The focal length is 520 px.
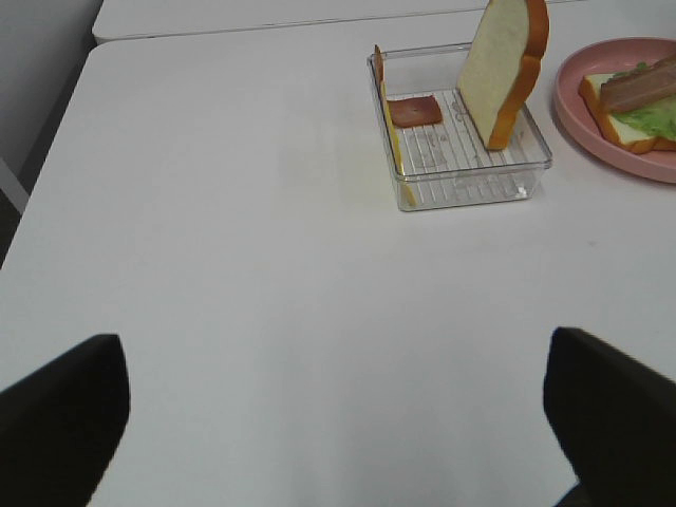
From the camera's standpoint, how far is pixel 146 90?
1.992ft

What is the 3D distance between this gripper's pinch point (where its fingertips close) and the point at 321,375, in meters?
0.263

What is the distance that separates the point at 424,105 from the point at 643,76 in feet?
0.688

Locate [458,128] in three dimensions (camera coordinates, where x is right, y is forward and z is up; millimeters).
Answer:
(127, 541, 106)

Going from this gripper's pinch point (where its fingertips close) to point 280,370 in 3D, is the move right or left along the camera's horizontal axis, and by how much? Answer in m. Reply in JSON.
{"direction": "left", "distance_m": 0.040}

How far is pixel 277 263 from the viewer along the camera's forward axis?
440 millimetres

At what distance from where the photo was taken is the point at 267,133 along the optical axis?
1.802 ft

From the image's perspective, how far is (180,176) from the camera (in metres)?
0.513

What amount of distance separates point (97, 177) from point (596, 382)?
0.510 m

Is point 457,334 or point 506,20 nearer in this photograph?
point 457,334

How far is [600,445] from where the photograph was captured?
0.101 meters

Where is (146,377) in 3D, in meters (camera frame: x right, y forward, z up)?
(-0.137, 0.379, -0.106)

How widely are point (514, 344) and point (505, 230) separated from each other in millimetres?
110

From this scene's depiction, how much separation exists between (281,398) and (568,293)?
0.234 metres

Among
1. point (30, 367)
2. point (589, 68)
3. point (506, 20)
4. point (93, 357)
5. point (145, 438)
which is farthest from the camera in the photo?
point (589, 68)

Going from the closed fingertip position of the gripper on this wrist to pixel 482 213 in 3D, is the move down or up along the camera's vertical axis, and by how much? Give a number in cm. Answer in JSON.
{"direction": "up", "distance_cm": 4.6}

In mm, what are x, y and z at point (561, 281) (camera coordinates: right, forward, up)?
(179, 416, -41)

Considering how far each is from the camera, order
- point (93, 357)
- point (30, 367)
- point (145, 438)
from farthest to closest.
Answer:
point (30, 367), point (145, 438), point (93, 357)

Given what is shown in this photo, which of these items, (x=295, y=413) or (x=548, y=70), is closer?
(x=295, y=413)

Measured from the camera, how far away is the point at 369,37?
2.170 feet

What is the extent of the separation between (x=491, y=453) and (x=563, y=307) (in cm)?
13.0

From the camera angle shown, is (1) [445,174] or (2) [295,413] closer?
(2) [295,413]

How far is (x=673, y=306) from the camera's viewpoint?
1.301ft

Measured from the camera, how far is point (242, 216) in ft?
1.560

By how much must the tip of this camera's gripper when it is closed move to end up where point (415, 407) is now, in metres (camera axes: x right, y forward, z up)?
(0.054, 0.234, -0.088)

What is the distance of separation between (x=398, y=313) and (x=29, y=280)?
1.009 feet

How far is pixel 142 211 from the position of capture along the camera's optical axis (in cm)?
48.5
